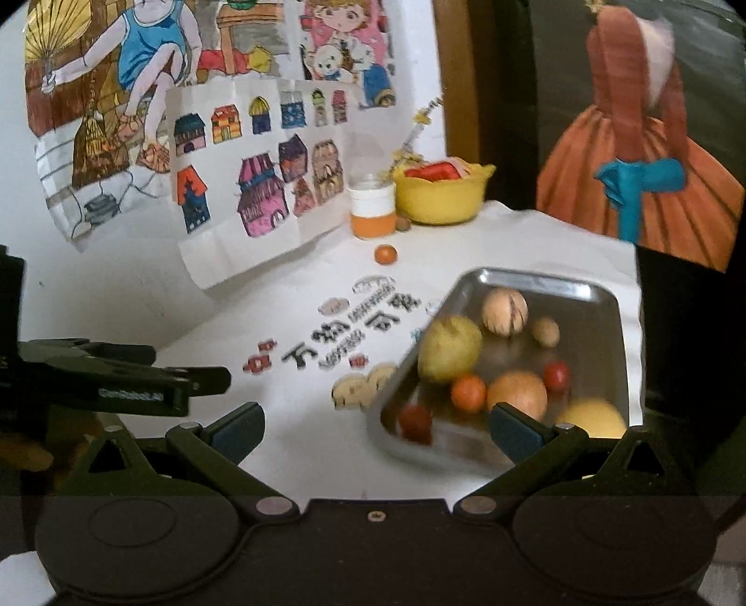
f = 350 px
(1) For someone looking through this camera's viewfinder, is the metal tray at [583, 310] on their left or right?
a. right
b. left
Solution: a.
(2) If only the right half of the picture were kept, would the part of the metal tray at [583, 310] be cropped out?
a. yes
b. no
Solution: b.
